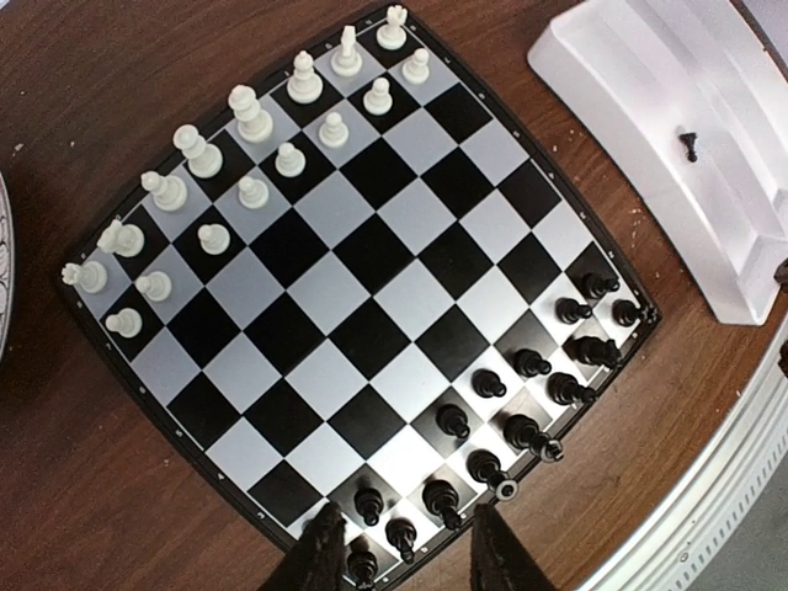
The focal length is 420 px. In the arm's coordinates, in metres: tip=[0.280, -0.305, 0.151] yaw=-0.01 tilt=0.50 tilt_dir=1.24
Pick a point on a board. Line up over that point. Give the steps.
Board: at (395, 271)
Spot straight below the gripper: (370, 418)
Offset right in the picture ≈ 0.013 m
Offset up in the picture ≈ 0.078 m
Picture right, in the arm's axes = (cos(yaw), sin(yaw)) = (cos(-0.01), sin(-0.01)) = (1.000, -0.010)
Picture up, in the arm's axes = (-sin(yaw), cos(yaw)) = (0.010, 1.000)
Move = offset right × picture right + offset up × picture up = 0.013 × (1.000, -0.010) + 0.078 × (0.010, 1.000) = (0.014, 0.078) m
Target = tip + move = (0.280, -0.305) + (0.014, 0.078) = (0.294, -0.227) m
Length of the move = √(0.014² + 0.078²) = 0.079 m
Already lined up (within 0.02 m)? 0.079 ≥ 0.02, so no
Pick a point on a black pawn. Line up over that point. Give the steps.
Black pawn: at (441, 499)
Spot straight below the gripper: (370, 418)
Offset right in the picture ≈ 0.037 m
Offset up in the picture ≈ -0.047 m
Picture right, in the arm's axes = (cos(yaw), sin(yaw)) = (cos(-0.01), sin(-0.01)) = (1.000, -0.010)
Picture up, in the arm's axes = (-sin(yaw), cos(yaw)) = (0.010, 1.000)
Move = offset right × picture right + offset up × picture up = 0.037 × (1.000, -0.010) + (-0.047) × (0.010, 1.000) = (0.037, -0.047) m
Target = tip + move = (0.280, -0.305) + (0.037, -0.047) = (0.317, -0.352) m
Length of the move = √(0.037² + (-0.047)²) = 0.060 m
Already lined up (within 0.02 m)? 0.060 ≥ 0.02, so no
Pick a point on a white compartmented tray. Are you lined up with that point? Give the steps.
White compartmented tray: at (649, 70)
Spot straight below the gripper: (370, 418)
Offset right in the picture ≈ 0.226 m
Offset up in the picture ≈ 0.259 m
Picture right, in the arm's axes = (cos(yaw), sin(yaw)) = (cos(-0.01), sin(-0.01)) = (1.000, -0.010)
Picture up, in the arm's axes = (-sin(yaw), cos(yaw)) = (0.010, 1.000)
Move = offset right × picture right + offset up × picture up = 0.226 × (1.000, -0.010) + 0.259 × (0.010, 1.000) = (0.229, 0.257) m
Target = tip + move = (0.280, -0.305) + (0.229, 0.257) = (0.509, -0.048) m
Length of the move = √(0.229² + 0.257²) = 0.344 m
Lined up (within 0.02 m)? 0.344 ≥ 0.02, so no
